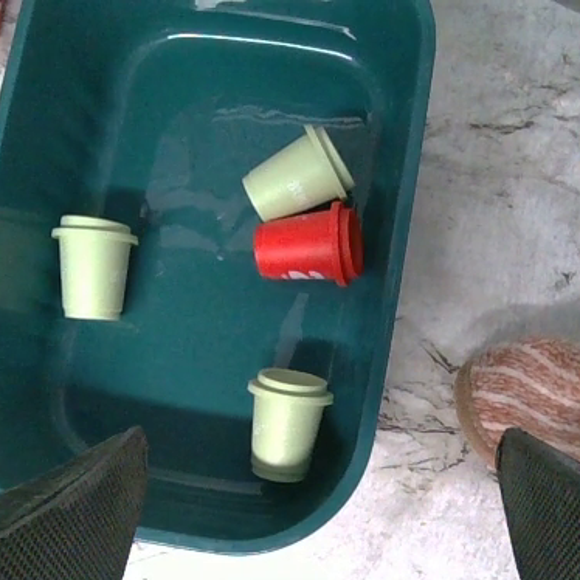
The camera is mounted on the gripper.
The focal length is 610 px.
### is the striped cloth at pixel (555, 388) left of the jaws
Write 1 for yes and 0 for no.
0

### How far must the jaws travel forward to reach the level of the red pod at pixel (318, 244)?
Depth-wise, along the approach, the red pod at pixel (318, 244) lies in front of the fingers by 126 millimetres.

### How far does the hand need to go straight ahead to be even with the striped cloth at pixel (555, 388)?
Along where the gripper points, the separation between its tips and the striped cloth at pixel (555, 388) is 78 millimetres.

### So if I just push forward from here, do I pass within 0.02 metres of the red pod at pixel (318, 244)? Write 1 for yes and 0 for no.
0

